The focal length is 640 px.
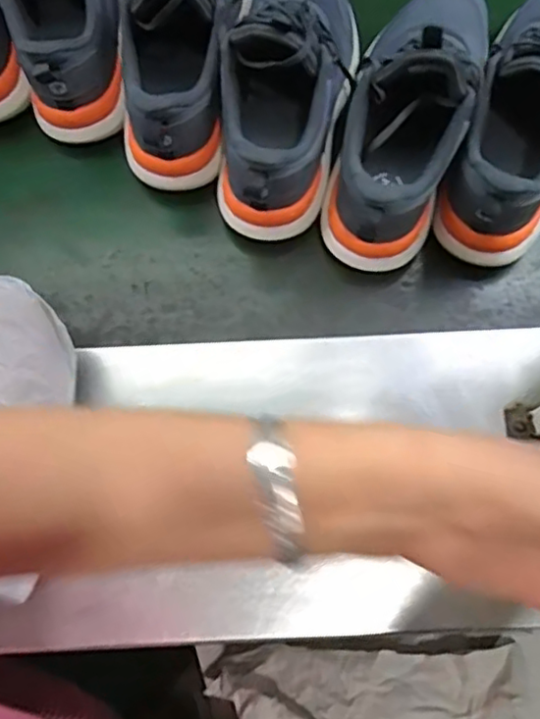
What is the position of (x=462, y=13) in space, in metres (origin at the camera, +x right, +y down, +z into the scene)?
(0.180, -0.323, 0.580)

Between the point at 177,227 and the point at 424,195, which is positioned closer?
the point at 424,195

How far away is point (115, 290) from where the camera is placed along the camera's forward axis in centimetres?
59.7

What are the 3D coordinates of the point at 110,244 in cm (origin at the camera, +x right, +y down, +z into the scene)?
(-15.5, -11.3, 62.6)

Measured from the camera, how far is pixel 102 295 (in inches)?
23.46

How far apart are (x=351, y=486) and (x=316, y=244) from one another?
378 millimetres

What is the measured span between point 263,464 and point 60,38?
472 millimetres

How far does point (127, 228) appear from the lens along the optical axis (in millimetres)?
625

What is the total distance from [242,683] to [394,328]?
408 millimetres

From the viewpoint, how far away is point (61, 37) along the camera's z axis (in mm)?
554

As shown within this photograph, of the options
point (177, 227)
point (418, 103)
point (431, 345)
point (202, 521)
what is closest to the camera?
point (202, 521)

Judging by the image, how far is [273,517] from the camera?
0.24 m

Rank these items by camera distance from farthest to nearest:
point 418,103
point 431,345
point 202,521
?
point 431,345 > point 418,103 > point 202,521

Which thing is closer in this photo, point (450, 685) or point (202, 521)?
point (202, 521)

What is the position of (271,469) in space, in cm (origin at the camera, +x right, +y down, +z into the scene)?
(0.1, 4.3, 25.2)

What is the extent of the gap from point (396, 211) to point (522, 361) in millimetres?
180

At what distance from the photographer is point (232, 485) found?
0.824ft

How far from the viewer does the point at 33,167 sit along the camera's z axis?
645 mm

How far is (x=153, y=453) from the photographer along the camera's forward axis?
0.843ft

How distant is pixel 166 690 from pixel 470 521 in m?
0.94

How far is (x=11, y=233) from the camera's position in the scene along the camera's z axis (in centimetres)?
64.7

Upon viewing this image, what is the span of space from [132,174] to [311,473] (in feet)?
1.47
